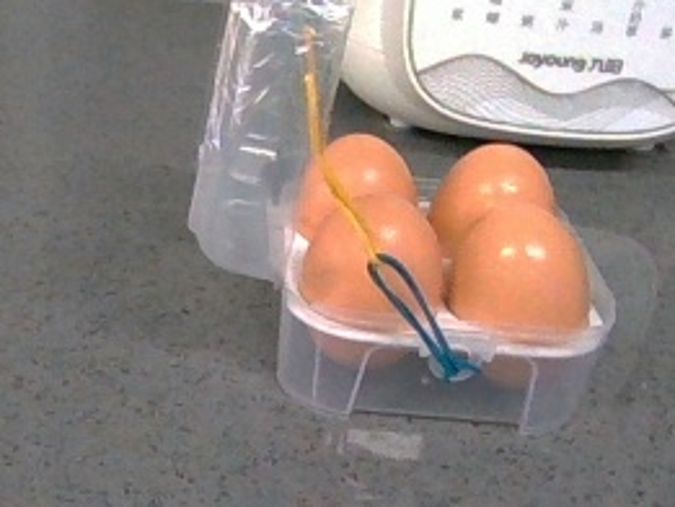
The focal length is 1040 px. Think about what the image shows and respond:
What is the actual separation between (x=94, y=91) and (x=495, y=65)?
0.701ft

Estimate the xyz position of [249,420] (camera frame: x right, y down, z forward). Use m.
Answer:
(-0.027, 0.051, 0.315)

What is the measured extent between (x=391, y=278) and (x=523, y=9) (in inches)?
8.79

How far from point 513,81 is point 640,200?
0.083m

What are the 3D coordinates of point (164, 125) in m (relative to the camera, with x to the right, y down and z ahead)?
(-0.090, -0.065, 0.530)

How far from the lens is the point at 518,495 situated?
0.303 meters

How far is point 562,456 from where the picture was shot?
0.323 m

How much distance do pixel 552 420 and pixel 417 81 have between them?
0.707ft

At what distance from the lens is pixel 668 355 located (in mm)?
389

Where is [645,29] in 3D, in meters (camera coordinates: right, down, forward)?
(0.132, -0.097, 0.494)

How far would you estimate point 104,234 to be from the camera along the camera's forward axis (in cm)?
41.3

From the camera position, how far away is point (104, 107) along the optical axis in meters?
0.544

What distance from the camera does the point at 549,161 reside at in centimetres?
54.4

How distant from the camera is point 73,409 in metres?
0.305

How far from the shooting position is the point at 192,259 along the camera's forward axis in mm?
403

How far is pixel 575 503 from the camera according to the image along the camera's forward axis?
0.305 meters
